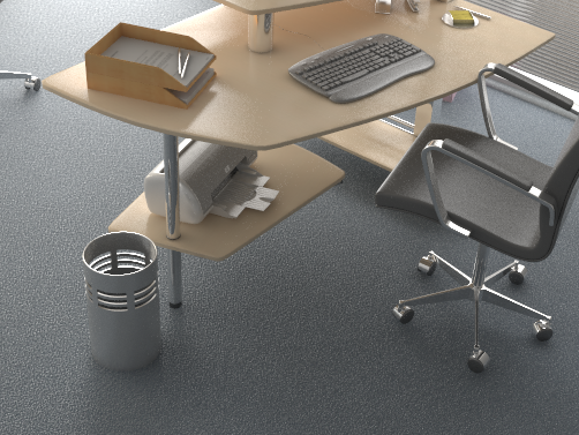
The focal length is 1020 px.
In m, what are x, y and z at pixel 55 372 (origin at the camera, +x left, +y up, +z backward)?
(0.69, -0.46, -3.14)

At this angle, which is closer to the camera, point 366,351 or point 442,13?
point 366,351

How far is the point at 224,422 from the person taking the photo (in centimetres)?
299

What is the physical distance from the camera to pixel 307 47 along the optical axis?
11.0ft

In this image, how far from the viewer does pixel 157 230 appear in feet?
10.7

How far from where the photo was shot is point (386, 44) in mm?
3337

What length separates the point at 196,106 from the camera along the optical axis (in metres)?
3.00

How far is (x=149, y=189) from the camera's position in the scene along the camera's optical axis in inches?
129

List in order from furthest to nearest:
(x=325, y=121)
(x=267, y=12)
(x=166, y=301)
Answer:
1. (x=166, y=301)
2. (x=267, y=12)
3. (x=325, y=121)

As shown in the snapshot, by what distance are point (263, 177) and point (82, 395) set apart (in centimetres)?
94

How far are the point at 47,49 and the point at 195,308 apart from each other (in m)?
1.95

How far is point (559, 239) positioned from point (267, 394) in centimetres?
136

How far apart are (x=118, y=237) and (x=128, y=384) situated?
44 cm

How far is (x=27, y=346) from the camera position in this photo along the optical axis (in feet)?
10.6

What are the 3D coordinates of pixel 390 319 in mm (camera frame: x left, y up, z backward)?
(-335, -337, -3383)

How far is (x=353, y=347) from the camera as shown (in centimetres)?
326

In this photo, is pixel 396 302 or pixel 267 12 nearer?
pixel 267 12

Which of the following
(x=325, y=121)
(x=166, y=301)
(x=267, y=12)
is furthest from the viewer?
(x=166, y=301)

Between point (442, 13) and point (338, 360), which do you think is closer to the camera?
point (338, 360)

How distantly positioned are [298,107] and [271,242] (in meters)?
0.80

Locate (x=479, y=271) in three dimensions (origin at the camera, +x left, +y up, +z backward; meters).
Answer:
(-0.62, -0.18, -3.29)

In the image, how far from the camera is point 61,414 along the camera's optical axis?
9.86ft

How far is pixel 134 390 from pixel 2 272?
722mm
